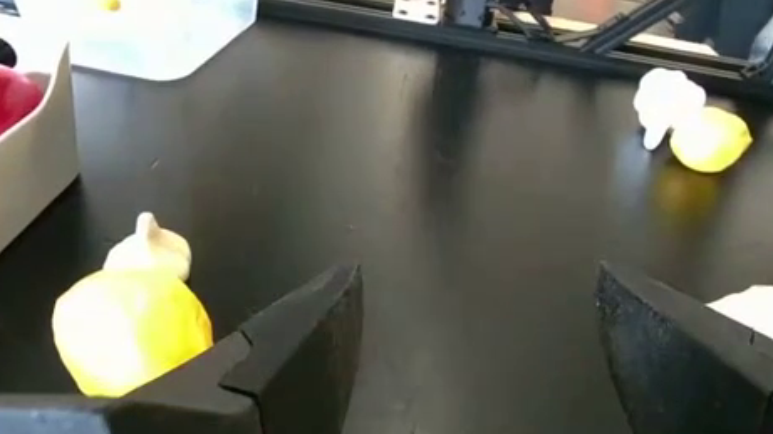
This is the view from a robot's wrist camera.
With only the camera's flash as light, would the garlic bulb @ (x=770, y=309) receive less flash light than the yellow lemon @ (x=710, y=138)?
No.
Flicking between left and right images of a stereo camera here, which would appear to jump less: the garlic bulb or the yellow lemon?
The yellow lemon.
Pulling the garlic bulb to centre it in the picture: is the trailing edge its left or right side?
Right.
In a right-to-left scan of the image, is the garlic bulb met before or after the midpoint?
Before.
